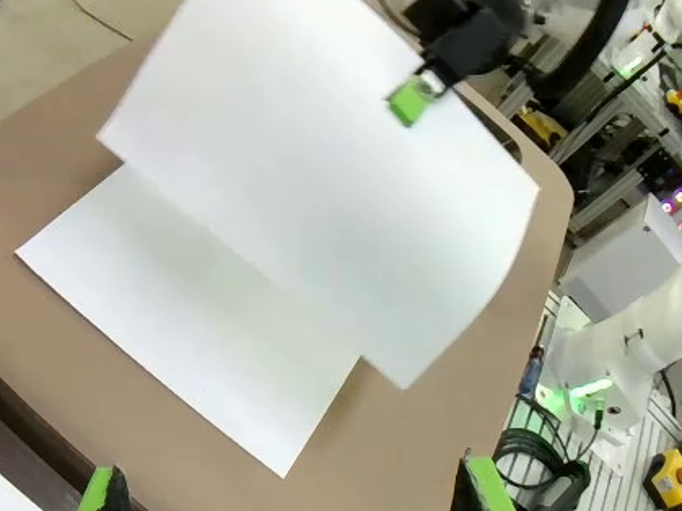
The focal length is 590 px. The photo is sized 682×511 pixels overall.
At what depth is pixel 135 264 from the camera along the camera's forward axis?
494 mm

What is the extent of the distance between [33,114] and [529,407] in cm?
77.7

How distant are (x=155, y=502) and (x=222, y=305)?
0.19 meters

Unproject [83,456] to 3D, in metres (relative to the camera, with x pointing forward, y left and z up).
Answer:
(0.368, 0.178, -0.140)

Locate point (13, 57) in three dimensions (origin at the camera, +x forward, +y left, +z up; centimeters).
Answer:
(160.9, 102.5, 65.5)

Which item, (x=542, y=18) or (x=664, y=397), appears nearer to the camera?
(x=542, y=18)

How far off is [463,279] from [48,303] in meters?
0.33

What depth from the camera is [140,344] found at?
0.46m

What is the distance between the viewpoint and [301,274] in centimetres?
43.4

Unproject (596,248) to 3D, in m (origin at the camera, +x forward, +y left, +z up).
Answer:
(2.203, -1.021, 0.040)

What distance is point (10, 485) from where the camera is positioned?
350 mm

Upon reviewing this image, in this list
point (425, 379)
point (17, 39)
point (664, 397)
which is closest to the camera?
point (425, 379)

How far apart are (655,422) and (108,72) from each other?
110.9 centimetres

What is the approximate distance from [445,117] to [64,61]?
5.474ft

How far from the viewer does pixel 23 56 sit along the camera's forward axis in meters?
1.63

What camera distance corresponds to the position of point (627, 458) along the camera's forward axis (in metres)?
0.92

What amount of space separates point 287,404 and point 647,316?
1.901 feet

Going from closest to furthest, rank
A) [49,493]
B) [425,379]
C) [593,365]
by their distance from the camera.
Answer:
[49,493] → [425,379] → [593,365]

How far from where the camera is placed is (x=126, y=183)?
0.53m

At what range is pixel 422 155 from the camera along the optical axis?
43.7 cm

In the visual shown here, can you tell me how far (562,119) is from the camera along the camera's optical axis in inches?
99.80

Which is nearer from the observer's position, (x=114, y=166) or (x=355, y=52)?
(x=355, y=52)
